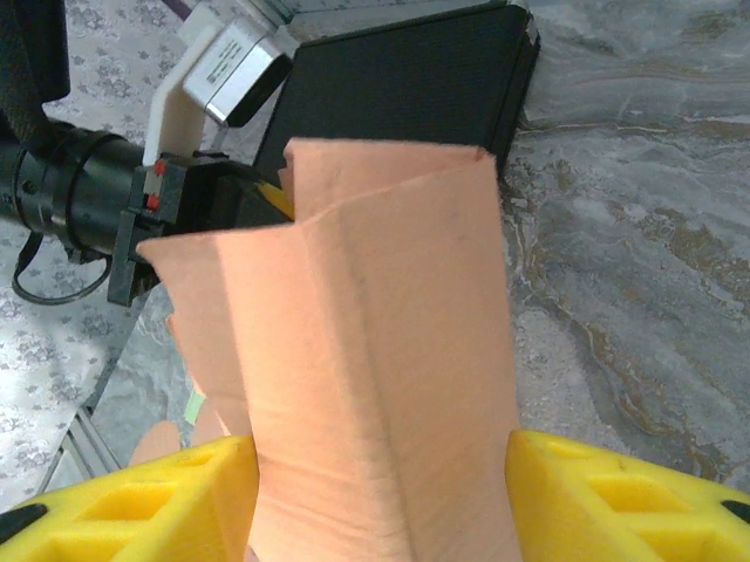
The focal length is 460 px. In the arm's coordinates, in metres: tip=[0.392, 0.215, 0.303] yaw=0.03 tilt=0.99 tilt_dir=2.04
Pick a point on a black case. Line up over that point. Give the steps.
Black case: at (443, 79)
Going straight down, the gripper lands at: (381, 454)
Offset right in the image ~ -0.058 m, after correcting for the viewing angle (in raw pixels, the point is right of the landing spot)
Offset up in the image ~ 0.329 m
Image right, in the arm's axes = (cos(yaw), sin(yaw)) = (cos(0.03), sin(0.03)) = (1.000, 0.030)
Image up, in the arm's axes = (-sin(yaw), cos(yaw)) = (-0.030, 1.000)
Move = offset right * image right + offset up * image up = -0.058 * (1.000, 0.030) + 0.329 * (-0.030, 1.000) = (-0.068, 0.327) m
New position = tip + move = (0.392, 0.215) + (-0.068, 0.327) = (0.324, 0.542) m
Length of the move = sqrt((-0.068)**2 + 0.327**2) = 0.334 m
Already lined up (within 0.02 m)? 0.334 >= 0.02, so no
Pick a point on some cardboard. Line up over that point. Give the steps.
Cardboard: at (349, 327)
Going straight down, the gripper lands at: (381, 454)
Offset right in the image ~ 0.012 m, after correcting for the viewing angle (in raw pixels, the point is left of the landing spot)
Offset up in the image ~ 0.018 m
Image right, in the arm's axes = (cos(yaw), sin(yaw)) = (cos(0.03), sin(0.03)) = (1.000, 0.030)
Image up, in the arm's axes = (-sin(yaw), cos(yaw)) = (-0.030, 1.000)
Move = offset right * image right + offset up * image up = 0.012 * (1.000, 0.030) + 0.018 * (-0.030, 1.000) = (0.011, 0.018) m
New position = tip + move = (0.392, 0.215) + (0.011, 0.018) = (0.403, 0.233) m
Length of the move = sqrt(0.011**2 + 0.018**2) = 0.021 m
Already lined up (within 0.02 m)? 0.021 >= 0.02, so no
